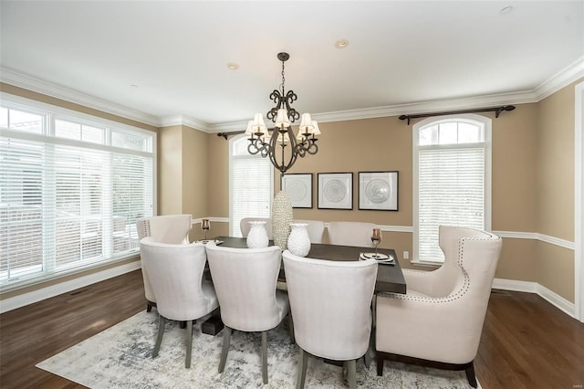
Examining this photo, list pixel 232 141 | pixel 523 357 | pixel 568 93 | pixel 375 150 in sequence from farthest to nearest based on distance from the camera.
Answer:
pixel 232 141 > pixel 375 150 > pixel 568 93 > pixel 523 357

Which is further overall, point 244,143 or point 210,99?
point 244,143

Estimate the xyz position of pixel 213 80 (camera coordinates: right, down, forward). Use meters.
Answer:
(-0.96, -1.40, 3.18)

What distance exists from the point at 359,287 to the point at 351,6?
1.93 m

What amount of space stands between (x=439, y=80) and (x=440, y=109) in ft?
2.75

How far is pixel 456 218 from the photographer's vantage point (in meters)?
3.88

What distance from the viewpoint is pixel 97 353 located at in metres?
2.21

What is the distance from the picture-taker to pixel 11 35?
7.39ft

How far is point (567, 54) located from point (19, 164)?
19.8ft

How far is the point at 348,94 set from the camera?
11.9 ft

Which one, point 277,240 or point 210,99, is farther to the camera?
point 210,99

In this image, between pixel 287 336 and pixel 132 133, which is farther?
pixel 132 133

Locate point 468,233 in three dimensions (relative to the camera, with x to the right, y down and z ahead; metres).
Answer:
(1.39, 0.31, 2.04)

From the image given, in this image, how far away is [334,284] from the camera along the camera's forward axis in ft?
4.88

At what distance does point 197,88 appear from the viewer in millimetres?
3408

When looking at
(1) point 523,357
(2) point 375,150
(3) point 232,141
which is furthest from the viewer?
(3) point 232,141

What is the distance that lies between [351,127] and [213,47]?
2.65m

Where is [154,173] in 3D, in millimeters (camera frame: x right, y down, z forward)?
(-2550, -381, 4797)

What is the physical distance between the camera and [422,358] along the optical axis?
6.04 feet

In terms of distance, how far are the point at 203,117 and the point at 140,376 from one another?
13.1ft

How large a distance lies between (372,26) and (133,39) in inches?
82.2

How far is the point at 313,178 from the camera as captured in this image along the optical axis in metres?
4.63

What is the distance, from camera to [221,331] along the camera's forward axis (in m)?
2.58
